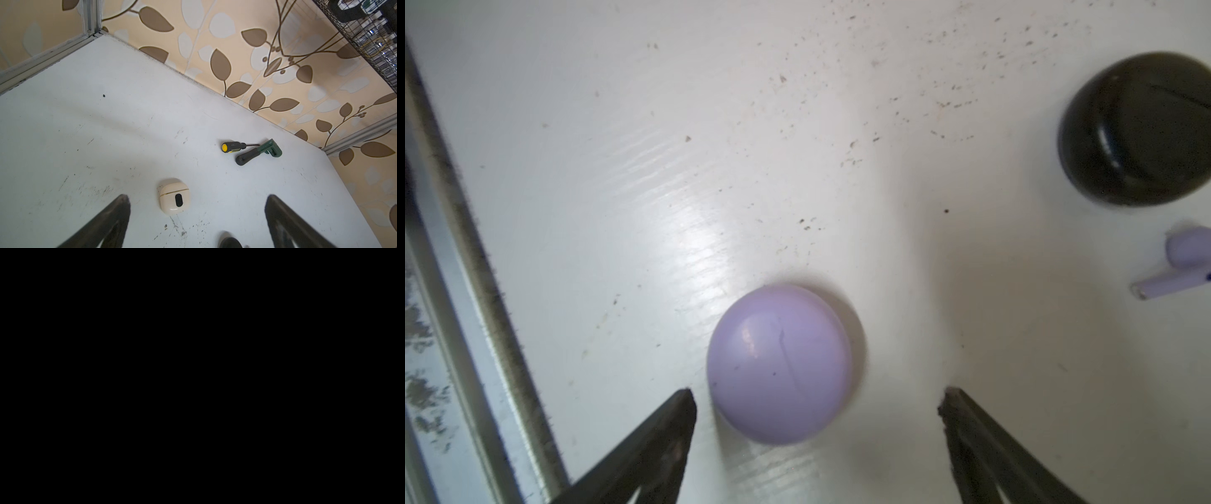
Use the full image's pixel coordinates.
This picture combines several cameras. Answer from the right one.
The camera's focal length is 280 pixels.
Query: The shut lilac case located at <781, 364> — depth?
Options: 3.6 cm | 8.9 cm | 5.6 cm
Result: 8.9 cm
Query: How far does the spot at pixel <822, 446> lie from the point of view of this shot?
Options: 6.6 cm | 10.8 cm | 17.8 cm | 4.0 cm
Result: 10.8 cm
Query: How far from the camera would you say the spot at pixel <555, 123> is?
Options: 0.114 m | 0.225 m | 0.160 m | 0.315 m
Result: 0.114 m
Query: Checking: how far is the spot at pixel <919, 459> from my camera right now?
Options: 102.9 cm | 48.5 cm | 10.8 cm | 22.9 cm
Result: 10.8 cm
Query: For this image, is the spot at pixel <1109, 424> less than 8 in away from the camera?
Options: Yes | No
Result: Yes
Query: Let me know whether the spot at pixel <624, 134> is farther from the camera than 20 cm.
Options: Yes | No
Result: No
